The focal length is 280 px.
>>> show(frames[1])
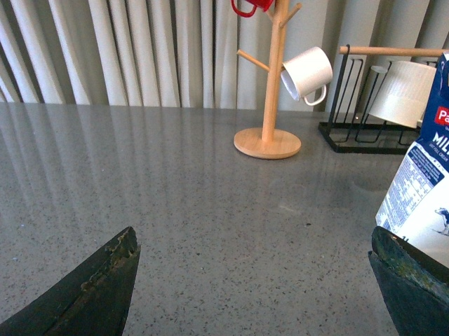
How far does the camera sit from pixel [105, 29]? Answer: Approximately 64.4 cm.
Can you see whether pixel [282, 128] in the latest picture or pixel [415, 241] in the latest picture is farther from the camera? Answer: Pixel [282, 128] in the latest picture is further.
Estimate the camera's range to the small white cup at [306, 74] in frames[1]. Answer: It's 45.2 cm away.
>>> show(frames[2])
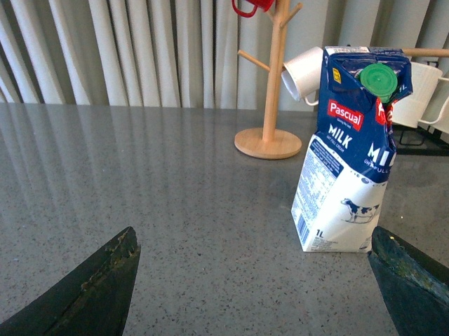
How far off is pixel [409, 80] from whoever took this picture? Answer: The depth is 22.1 cm.
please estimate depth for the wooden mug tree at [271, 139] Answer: It's about 52.8 cm away.
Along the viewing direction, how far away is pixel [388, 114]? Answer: It's roughly 21.1 cm from the lens.
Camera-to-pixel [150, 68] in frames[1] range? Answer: It's 69.4 cm away.
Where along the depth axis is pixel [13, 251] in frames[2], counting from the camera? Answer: 28.4 cm or so.
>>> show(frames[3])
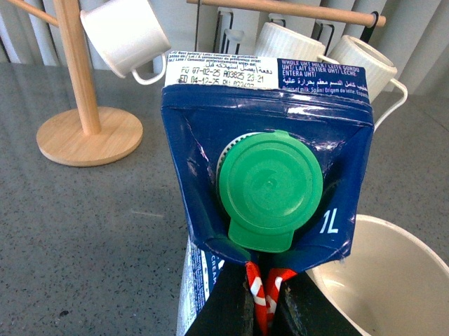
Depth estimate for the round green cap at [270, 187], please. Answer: I'd say 7.8 cm.
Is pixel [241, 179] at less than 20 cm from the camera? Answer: yes
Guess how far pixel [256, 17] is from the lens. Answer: Estimated at 49.9 cm.
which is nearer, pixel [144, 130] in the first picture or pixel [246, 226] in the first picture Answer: Pixel [246, 226] in the first picture, it seems.
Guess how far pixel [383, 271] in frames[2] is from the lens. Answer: 9.0 cm from the camera.
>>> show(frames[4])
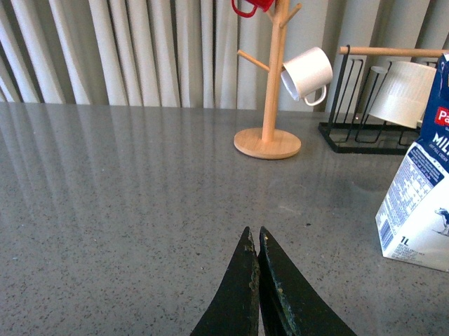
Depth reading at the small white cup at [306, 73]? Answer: Looks like 45.0 cm.
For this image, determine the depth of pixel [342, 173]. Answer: Close to 46.0 cm.
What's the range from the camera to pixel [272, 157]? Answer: Roughly 48.5 cm from the viewpoint.
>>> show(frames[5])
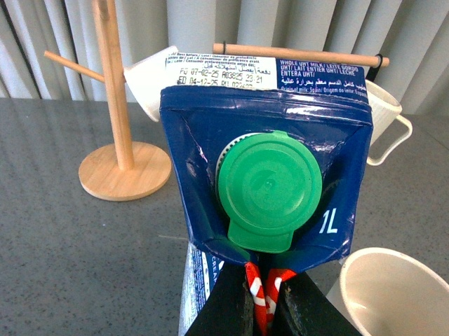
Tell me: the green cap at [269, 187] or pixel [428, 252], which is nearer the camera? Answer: The closer one is the green cap at [269, 187].
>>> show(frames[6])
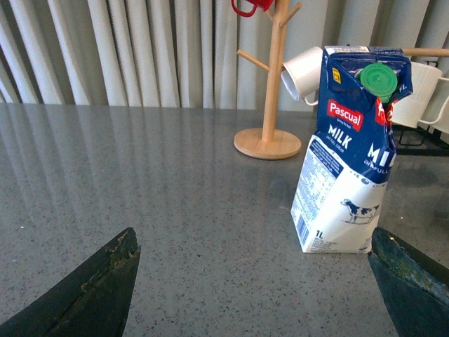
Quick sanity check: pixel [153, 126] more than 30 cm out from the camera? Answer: yes
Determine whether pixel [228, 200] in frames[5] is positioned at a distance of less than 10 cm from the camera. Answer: yes
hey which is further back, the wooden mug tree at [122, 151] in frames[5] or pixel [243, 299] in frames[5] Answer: The wooden mug tree at [122, 151] in frames[5] is deeper.
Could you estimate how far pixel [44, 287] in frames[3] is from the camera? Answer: Its depth is about 21.6 cm.
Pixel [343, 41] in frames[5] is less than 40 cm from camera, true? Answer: no
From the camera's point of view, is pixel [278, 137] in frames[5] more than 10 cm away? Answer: no
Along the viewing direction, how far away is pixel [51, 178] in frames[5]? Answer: Maybe 38.2 cm.
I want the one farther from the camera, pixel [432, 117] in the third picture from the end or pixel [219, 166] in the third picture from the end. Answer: Probably pixel [219, 166] in the third picture from the end.
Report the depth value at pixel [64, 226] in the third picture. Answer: I'd estimate 26.1 cm.
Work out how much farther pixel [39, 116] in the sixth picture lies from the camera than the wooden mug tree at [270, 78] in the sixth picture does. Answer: by 17.9 cm
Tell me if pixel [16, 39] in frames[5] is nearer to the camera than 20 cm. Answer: no
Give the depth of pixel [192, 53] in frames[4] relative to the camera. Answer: Roughly 67.3 cm.
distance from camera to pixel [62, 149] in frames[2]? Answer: I'd say 50.1 cm.
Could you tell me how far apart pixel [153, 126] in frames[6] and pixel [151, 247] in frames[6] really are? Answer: Around 38.1 cm, point to point.
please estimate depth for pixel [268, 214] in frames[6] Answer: Estimated at 35.4 cm.
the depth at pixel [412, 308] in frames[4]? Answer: Estimated at 24.6 cm.
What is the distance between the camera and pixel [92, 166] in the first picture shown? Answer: It's 44.7 cm away.
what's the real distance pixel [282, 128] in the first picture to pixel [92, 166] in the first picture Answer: Estimated: 40.3 cm.
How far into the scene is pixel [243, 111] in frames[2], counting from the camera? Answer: 74.5 cm from the camera.
